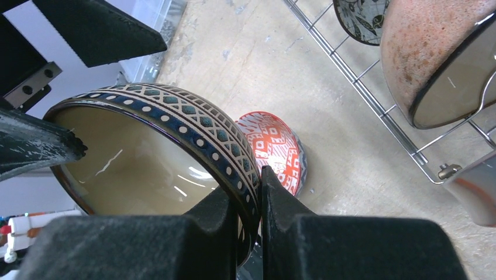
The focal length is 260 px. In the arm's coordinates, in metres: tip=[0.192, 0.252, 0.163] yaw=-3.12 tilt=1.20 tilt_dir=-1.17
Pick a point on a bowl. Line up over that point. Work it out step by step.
Bowl: pixel (169, 151)
Where the gripper would land: (353, 174)
Gap right in the image ≈ -0.046 m
Gap up in the image ≈ 0.012 m
Image right, in the arm's axes = (cos(yaw), sin(yaw)) = (cos(-3.12), sin(-3.12)) = (-1.000, -0.022)
Image up, in the arm's axes = (-sin(yaw), cos(yaw)) = (0.022, -1.000)
Move = gap right × image right + gap up × image up = -0.046 × (-1.000, -0.022) + 0.012 × (0.022, -1.000) = (0.046, -0.011) m
Goal = tip + move = (0.192, 0.252) + (0.046, -0.011) = (0.238, 0.241) m
Distance to move = √(0.046² + (-0.011)²) = 0.047 m
Already lined up (within 0.02 m)? 0.047 ≥ 0.02, so no
